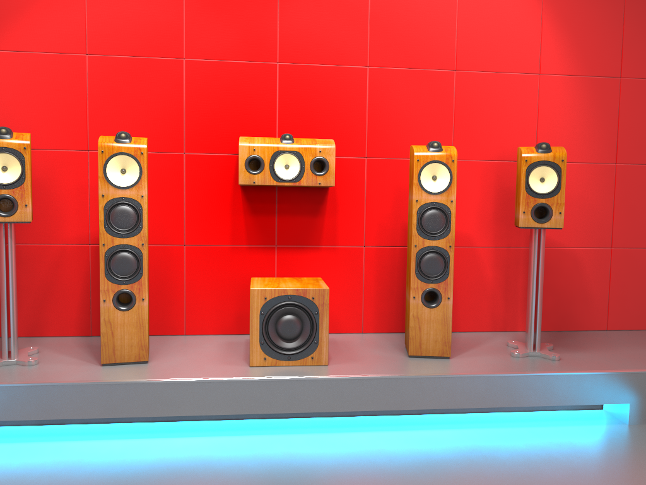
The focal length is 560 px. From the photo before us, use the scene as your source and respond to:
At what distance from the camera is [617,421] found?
8.58 feet

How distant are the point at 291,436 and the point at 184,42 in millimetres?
2075

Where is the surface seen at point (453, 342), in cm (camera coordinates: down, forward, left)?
(54, 304, -71)

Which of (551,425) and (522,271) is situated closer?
(551,425)

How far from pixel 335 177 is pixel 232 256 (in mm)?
722

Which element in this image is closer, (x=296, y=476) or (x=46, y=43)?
(x=296, y=476)

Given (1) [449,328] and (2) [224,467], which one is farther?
(1) [449,328]

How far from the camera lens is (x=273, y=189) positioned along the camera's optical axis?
10.2 ft

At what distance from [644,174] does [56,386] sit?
10.9ft

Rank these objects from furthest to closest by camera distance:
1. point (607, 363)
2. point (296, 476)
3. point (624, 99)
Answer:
point (624, 99), point (607, 363), point (296, 476)

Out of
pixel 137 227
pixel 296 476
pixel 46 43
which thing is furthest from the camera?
pixel 46 43

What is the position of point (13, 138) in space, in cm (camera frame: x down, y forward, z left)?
(-45, 243, 135)

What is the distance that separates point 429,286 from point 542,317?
1046 millimetres

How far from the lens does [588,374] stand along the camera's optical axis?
253cm

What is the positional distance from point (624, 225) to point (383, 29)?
1836 mm

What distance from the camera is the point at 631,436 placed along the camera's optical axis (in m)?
2.45

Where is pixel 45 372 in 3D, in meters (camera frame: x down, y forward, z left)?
(0.56, 2.41, 1.19)

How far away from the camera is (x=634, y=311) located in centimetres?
339

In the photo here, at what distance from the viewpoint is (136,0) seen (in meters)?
2.94

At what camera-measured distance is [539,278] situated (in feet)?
9.07

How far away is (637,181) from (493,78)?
108 cm

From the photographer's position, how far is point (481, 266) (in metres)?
3.26

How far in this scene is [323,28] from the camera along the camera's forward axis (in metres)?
3.06
